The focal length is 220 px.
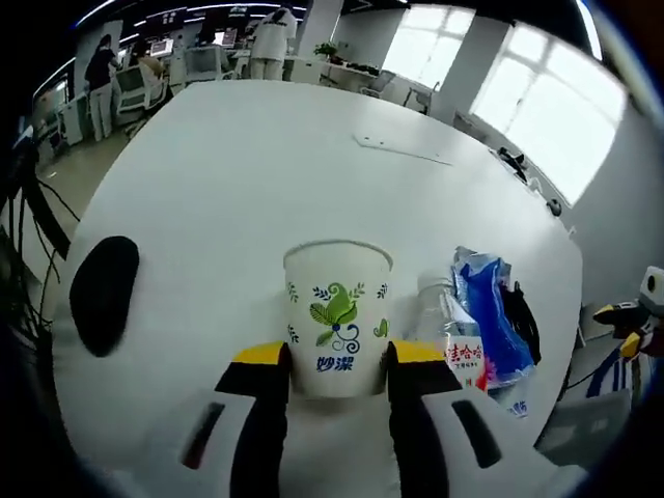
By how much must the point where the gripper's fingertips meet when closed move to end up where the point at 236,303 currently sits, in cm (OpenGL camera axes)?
(-7.3, 0.9, -2.1)

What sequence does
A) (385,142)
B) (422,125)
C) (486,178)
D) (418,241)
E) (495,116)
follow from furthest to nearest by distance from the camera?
(495,116), (422,125), (486,178), (385,142), (418,241)

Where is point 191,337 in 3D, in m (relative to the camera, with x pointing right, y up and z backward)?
(-0.103, -0.063, -0.117)

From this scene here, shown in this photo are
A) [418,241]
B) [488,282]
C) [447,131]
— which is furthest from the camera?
[447,131]

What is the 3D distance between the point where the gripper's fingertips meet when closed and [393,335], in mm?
66

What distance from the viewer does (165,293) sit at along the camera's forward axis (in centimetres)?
12.8

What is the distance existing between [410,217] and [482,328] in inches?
6.54

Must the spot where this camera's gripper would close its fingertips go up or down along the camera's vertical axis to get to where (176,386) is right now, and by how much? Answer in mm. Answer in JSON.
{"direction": "down", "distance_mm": 42}

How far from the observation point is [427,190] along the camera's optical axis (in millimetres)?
345

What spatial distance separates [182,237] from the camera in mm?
162

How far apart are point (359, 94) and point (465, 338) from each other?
986mm

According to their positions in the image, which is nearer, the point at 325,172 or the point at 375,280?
the point at 375,280

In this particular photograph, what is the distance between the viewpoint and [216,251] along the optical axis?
0.543ft

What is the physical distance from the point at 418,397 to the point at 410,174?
14.32 inches

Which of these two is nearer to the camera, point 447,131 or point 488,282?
point 488,282

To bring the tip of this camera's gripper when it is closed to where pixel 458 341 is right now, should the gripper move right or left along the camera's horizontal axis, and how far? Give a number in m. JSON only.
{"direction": "right", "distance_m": 0.078}

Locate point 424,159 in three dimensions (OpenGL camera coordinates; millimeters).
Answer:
(198, 203, -450)

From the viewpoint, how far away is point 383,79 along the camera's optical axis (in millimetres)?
2380

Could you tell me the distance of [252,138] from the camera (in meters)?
0.300

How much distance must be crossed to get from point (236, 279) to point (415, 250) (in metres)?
0.187

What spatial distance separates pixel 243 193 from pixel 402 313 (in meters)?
0.201

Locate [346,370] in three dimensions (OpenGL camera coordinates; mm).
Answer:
(3, -56, -88)

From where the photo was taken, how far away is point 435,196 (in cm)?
34.0

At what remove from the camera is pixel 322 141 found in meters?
0.347

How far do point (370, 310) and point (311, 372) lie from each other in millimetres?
41

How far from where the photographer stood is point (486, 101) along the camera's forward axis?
6.072 feet

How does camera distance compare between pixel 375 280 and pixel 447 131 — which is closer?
pixel 375 280
